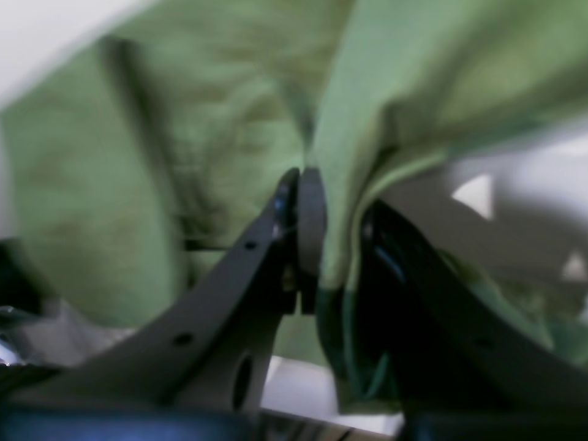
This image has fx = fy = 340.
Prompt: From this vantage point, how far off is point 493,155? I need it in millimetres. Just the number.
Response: 133

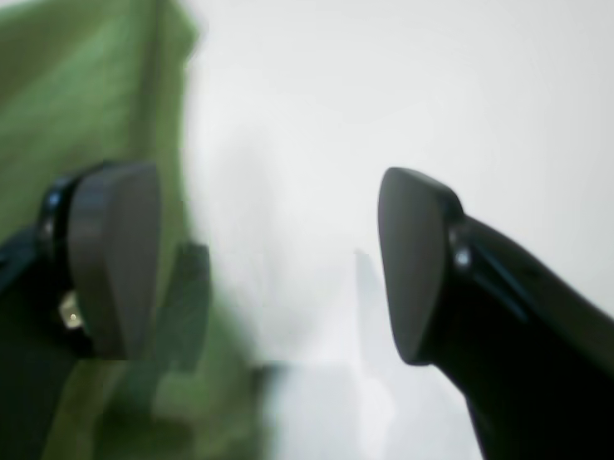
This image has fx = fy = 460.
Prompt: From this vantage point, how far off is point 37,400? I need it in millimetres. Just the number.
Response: 74

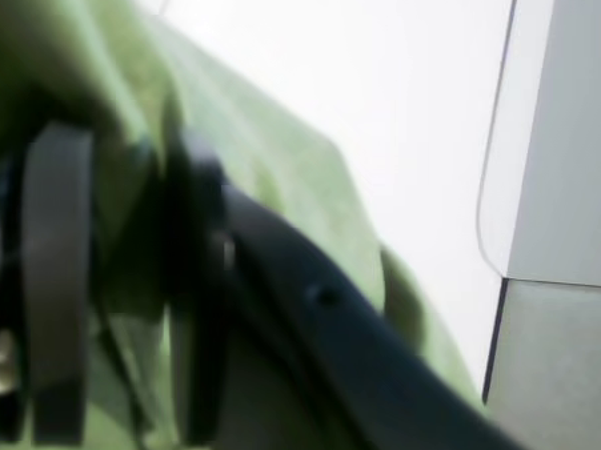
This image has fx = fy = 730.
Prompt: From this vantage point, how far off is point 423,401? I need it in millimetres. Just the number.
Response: 70

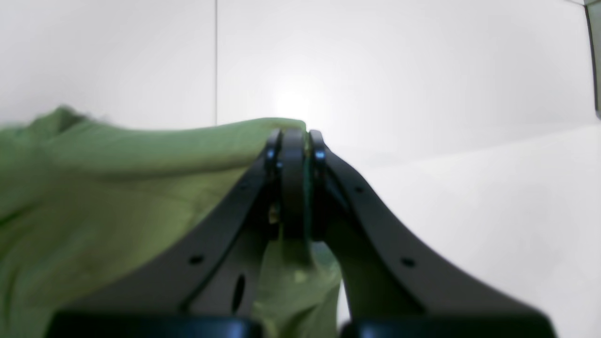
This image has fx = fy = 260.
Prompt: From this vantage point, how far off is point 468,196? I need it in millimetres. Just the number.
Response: 223

